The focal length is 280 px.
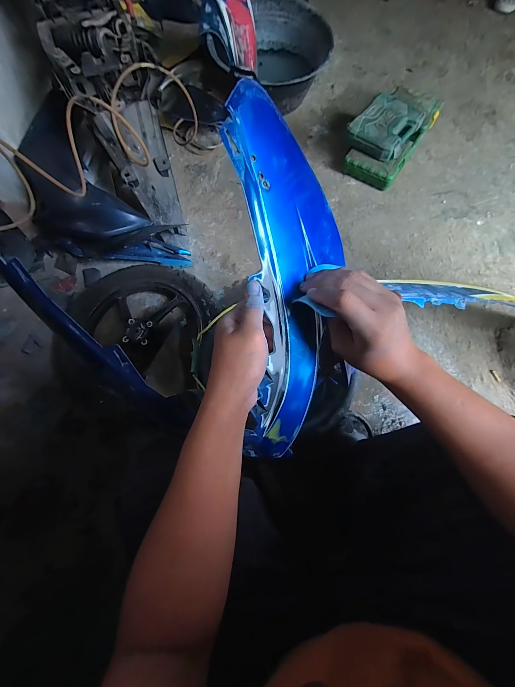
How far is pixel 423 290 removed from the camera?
29.56 inches

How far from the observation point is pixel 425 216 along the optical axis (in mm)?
1007

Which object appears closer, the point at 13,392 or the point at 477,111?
the point at 13,392

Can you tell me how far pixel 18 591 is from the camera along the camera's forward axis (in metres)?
0.81

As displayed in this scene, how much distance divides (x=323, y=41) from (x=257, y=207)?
1.44 m

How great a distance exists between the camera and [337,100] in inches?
48.60

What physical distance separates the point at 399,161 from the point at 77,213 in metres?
1.13

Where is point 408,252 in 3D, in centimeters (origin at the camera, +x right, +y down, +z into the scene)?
(52.4, -31.6, 96.8)

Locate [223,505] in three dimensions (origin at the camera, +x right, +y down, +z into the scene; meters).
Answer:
(-0.033, 0.157, 0.271)

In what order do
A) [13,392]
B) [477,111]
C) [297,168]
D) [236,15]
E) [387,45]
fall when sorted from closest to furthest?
[297,168] < [13,392] < [236,15] < [477,111] < [387,45]

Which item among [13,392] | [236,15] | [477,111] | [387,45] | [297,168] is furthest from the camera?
[387,45]

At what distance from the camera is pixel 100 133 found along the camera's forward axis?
75.7 centimetres

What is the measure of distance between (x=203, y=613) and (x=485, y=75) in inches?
81.81

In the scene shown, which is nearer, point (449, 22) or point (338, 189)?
point (338, 189)

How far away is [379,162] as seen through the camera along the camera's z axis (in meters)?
1.01

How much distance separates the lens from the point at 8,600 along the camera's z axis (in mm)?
797

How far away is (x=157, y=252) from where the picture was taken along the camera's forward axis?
3.113 feet

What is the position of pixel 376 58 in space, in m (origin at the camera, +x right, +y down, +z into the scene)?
(0.572, -1.367, 1.343)

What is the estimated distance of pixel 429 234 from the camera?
0.98 m

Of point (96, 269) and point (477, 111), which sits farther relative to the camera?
point (477, 111)

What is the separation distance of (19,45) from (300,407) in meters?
1.49

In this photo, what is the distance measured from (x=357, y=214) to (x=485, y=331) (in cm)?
57.4

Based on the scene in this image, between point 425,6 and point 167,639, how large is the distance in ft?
7.95
